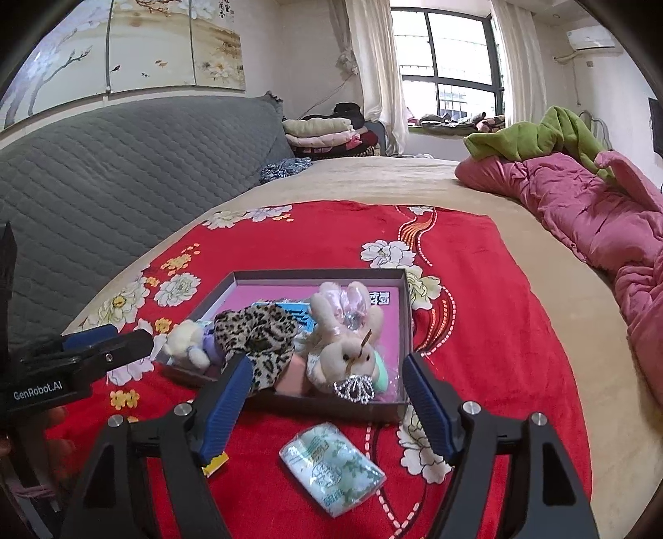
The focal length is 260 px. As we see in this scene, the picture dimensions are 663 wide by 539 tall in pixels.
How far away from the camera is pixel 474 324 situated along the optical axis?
0.960 feet

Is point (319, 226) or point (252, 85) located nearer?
point (319, 226)

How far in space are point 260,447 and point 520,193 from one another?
39.33 inches

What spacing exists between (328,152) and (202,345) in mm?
1812

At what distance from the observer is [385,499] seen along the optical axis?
0.150m

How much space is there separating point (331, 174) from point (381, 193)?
1.540 ft

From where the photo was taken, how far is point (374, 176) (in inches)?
41.89

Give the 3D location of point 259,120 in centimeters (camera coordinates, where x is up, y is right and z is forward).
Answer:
(107.1, -43.9, 130.3)

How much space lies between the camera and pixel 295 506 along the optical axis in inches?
6.07

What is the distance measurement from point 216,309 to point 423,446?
0.359 m

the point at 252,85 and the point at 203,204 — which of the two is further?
the point at 252,85

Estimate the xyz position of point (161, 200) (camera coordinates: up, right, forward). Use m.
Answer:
(0.318, -0.590, 0.715)

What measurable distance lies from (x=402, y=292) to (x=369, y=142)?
2051 mm

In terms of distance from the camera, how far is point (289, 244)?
0.540m

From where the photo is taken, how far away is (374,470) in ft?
0.517

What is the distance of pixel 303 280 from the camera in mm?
416

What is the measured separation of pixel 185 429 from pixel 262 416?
186 millimetres

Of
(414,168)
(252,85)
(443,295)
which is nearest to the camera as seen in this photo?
(443,295)

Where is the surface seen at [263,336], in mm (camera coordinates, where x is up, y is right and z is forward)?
(-43, -61, 229)

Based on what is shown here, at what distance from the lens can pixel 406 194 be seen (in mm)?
792

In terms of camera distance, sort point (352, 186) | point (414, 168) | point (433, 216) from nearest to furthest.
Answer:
1. point (433, 216)
2. point (352, 186)
3. point (414, 168)

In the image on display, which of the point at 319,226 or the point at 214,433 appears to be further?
the point at 319,226

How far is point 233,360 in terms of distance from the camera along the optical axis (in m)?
0.106
